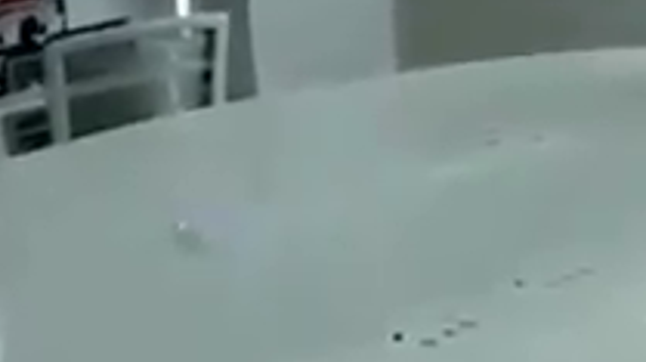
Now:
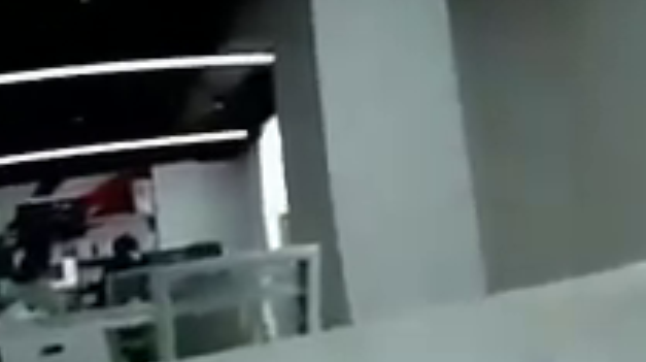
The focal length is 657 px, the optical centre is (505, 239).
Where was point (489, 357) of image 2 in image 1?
[424, 135]
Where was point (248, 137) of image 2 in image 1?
out of view
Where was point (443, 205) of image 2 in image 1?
out of view
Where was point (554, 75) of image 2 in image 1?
out of view
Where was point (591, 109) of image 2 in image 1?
out of view
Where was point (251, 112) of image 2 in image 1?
out of view
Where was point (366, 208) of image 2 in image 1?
out of view
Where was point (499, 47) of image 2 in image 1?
out of view
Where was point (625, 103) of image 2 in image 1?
out of view
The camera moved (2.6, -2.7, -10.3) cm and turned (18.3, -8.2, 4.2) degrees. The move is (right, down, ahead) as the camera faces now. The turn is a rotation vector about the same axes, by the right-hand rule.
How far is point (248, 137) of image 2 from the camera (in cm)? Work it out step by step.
In image 1: out of view, so can't triangulate
Depth by eye ≈ 450.7 cm
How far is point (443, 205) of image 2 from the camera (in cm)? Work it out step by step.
In image 1: out of view, so can't triangulate
Depth by eye ≈ 285.1 cm
